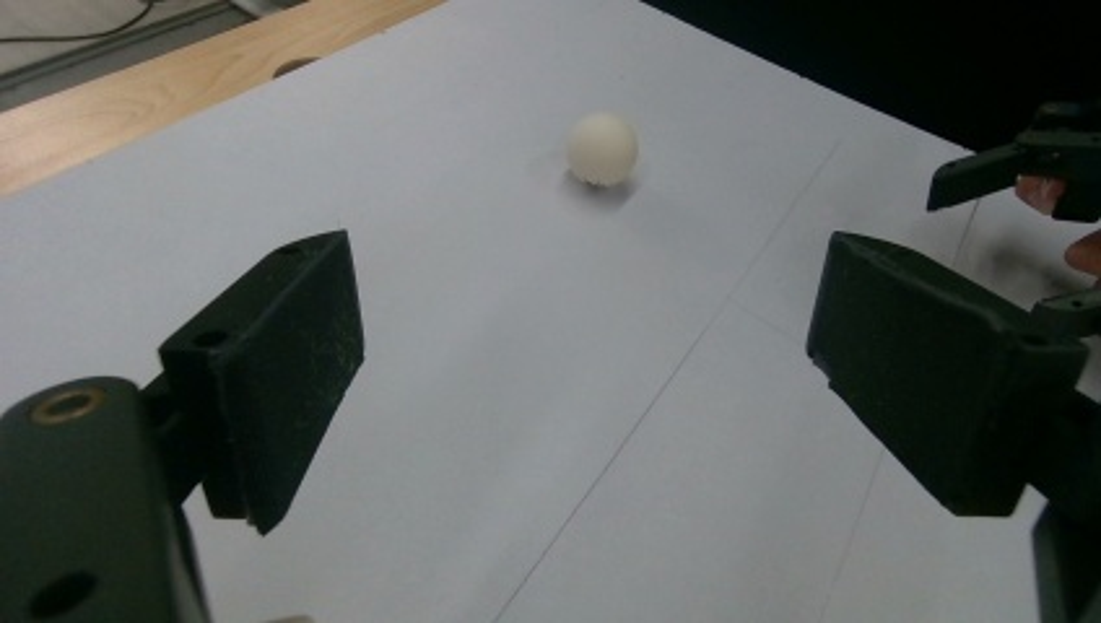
<question>What depth would a depth sensor at the camera report for the egg? [millimeters] Roughly is fine.</question>
<answer>298</answer>
<question>The egg width? [millimeters] Roughly is fine.</question>
<answer>38</answer>
